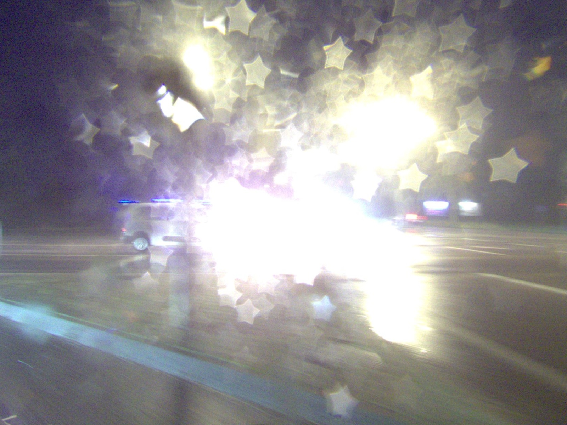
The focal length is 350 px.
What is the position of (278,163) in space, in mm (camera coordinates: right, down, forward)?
(-98, -838, 6268)

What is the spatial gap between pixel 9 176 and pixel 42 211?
1452 centimetres

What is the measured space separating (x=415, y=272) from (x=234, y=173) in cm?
2606

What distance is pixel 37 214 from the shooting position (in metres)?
38.4

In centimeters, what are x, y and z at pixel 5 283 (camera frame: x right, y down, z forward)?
(-570, 142, 690)

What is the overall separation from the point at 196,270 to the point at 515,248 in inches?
471

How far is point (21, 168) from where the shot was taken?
155ft

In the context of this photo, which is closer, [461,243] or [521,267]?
[521,267]

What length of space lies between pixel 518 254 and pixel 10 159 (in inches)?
2273

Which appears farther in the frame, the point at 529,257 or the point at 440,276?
the point at 529,257

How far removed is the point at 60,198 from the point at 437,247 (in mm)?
40712

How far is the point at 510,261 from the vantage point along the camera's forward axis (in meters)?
10.3

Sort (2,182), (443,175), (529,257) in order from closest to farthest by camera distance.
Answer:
1. (529,257)
2. (443,175)
3. (2,182)

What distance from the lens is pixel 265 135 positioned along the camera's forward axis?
6.21 meters

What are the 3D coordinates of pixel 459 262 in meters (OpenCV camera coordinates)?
(4.84, 1.36, 10.11)

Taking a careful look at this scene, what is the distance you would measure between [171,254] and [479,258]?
10.1 meters

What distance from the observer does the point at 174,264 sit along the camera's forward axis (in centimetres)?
1271

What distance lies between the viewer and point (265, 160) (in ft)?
20.5

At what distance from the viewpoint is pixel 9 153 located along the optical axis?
46.8 metres

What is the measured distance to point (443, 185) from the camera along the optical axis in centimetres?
3989

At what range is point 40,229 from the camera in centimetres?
3888

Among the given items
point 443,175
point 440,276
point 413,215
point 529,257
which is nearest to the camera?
point 440,276

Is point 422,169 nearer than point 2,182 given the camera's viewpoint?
Yes
